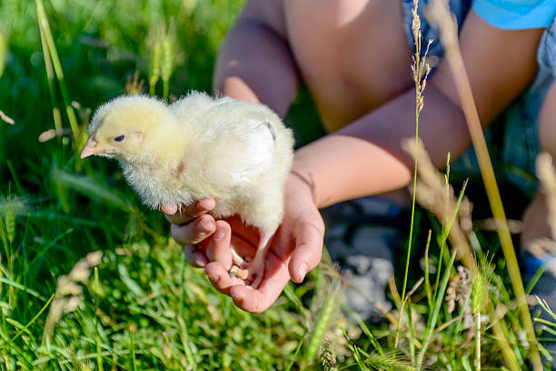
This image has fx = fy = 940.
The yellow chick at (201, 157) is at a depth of 0.459 m.
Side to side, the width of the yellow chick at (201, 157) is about 0.062 m.
